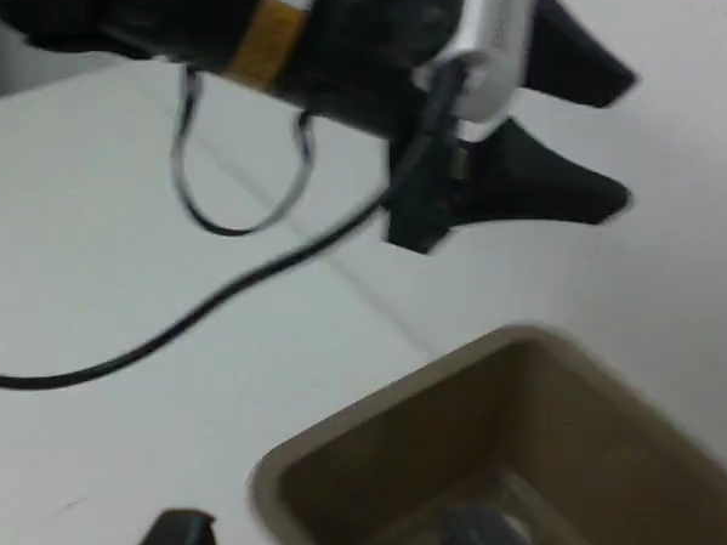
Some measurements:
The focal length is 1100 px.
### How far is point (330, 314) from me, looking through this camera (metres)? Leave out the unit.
0.807

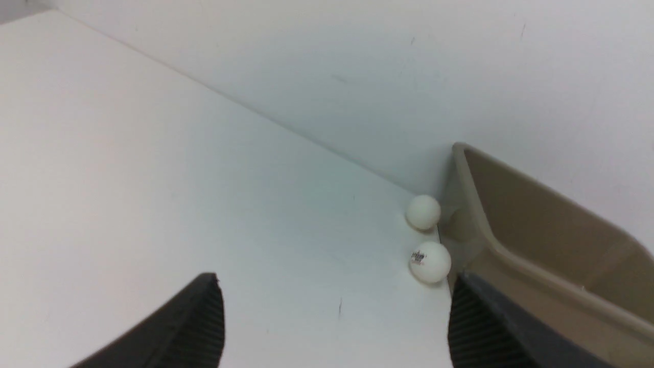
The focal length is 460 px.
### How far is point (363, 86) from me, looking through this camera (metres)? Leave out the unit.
0.565

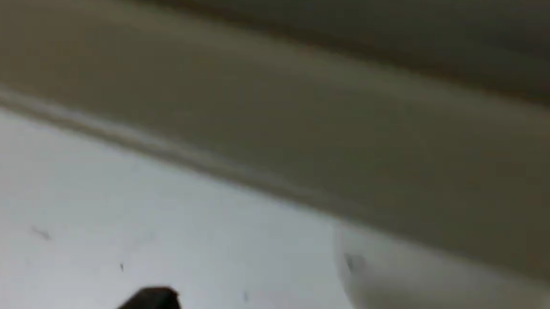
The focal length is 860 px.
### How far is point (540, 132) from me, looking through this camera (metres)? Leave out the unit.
0.074

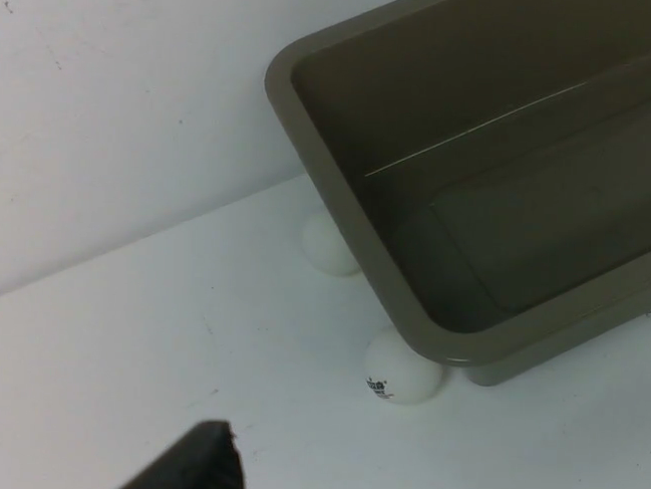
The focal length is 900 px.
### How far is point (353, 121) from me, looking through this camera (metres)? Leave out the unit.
0.531

